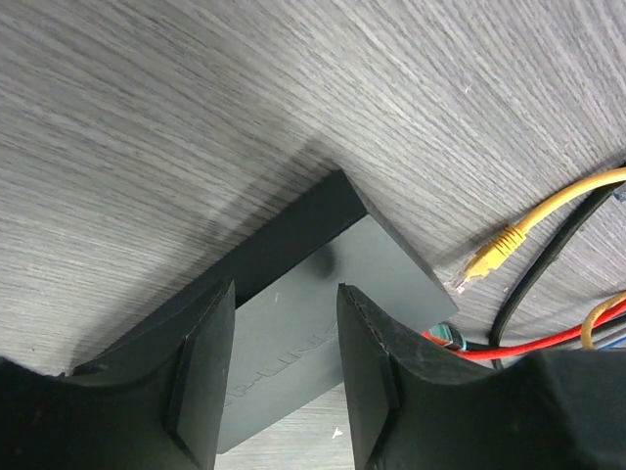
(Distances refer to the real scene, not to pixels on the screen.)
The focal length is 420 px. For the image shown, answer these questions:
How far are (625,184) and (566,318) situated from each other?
0.538 ft

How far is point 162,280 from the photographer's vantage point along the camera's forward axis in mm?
165

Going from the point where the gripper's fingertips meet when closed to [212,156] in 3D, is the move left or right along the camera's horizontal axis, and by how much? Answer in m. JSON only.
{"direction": "left", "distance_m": 0.021}

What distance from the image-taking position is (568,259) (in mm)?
266

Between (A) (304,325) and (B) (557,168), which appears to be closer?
(A) (304,325)

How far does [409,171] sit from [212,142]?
78mm

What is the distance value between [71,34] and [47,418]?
0.307 ft

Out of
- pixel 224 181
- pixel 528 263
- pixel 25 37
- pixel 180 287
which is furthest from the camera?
pixel 528 263

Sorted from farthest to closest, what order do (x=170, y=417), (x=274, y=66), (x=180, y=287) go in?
(x=180, y=287) → (x=274, y=66) → (x=170, y=417)

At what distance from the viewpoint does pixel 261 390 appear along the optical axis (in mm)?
197

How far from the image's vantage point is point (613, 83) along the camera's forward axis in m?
0.170

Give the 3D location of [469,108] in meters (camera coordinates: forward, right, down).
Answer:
(0.155, 0.056, -0.046)

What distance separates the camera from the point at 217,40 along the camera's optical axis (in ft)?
0.360

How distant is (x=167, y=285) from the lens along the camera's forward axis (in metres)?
0.168

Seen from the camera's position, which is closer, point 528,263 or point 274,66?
point 274,66

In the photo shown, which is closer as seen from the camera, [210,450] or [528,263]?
[210,450]

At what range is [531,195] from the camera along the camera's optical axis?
0.205 m

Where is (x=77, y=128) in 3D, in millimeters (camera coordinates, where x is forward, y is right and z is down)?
(113, -65, -29)

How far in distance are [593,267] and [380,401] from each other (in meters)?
0.272

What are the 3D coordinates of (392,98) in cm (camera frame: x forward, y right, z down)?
(14.1, 2.6, -4.5)

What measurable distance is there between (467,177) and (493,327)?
0.158 meters

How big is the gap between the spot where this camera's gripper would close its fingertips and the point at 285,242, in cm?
1.7

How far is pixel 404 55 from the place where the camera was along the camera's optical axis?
131mm

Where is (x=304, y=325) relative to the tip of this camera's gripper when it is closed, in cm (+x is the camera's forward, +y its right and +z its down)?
(2.5, 0.7, 1.8)

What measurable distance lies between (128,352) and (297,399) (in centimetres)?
14.8

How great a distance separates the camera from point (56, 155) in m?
0.116

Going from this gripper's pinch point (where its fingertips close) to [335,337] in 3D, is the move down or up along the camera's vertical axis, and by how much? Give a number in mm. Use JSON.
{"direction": "down", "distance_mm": 26}
